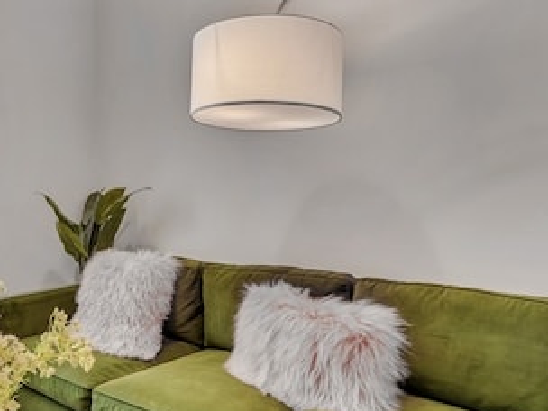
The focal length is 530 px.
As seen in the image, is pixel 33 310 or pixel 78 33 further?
pixel 78 33

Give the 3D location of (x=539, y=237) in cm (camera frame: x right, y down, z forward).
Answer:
(89, 10, 204)

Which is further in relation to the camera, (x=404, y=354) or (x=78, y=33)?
(x=78, y=33)

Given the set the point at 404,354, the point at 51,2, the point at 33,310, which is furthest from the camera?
the point at 51,2

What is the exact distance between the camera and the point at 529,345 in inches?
71.4

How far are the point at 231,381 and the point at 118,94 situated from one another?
1.92 m

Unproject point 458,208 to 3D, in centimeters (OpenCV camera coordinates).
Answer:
(67, 1, 216)

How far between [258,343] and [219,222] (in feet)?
3.07

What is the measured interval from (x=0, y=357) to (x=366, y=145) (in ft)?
5.60

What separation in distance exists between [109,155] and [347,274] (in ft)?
5.57

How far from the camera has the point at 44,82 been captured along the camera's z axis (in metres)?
2.89

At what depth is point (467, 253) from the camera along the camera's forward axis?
2159mm

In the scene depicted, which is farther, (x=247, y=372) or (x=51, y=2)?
(x=51, y=2)

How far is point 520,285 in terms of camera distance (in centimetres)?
208

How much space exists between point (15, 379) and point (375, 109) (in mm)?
1766

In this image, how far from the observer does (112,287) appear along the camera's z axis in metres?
2.31

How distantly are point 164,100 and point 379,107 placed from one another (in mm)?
1204

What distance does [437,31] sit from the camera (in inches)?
85.4

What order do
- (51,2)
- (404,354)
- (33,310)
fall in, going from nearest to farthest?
(404,354) < (33,310) < (51,2)

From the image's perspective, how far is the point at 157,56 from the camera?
2902mm

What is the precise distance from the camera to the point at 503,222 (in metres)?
2.09

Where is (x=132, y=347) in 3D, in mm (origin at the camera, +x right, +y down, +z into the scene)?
(-615, 607, 2208)

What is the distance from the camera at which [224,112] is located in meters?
1.98
